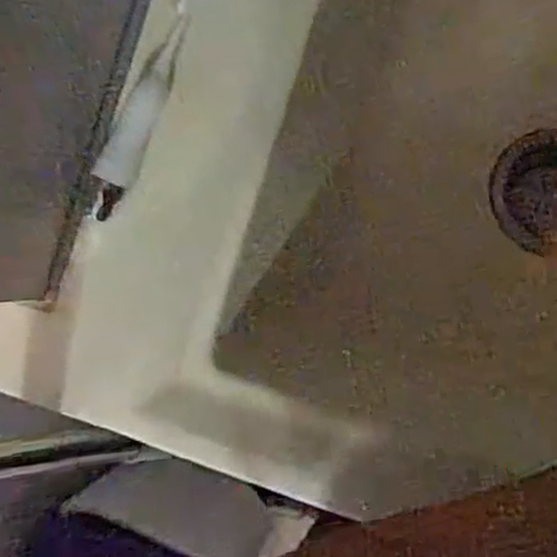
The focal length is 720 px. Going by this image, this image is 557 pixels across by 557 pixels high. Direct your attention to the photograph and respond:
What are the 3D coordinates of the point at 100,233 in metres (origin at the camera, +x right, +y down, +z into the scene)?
(-0.110, -0.028, 0.458)

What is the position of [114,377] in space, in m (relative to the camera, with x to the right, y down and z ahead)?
(-0.100, 0.060, 0.463)

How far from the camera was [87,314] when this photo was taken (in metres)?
0.464

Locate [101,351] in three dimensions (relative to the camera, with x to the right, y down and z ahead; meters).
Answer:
(-0.109, 0.044, 0.463)

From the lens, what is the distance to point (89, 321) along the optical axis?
464 millimetres

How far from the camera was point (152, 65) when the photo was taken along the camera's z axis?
44.4 cm

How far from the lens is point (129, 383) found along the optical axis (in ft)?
1.521

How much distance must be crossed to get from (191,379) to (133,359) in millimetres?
38

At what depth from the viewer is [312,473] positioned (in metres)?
0.455

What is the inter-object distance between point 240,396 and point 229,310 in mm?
54

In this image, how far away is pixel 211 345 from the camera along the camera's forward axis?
18.49 inches

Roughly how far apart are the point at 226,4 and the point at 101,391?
252 mm

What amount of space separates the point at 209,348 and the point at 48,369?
0.099 m

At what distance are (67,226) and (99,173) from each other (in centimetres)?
4.9

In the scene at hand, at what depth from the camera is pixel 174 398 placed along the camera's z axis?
0.465 metres

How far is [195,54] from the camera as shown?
1.467 feet

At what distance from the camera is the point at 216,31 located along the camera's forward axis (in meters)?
0.445
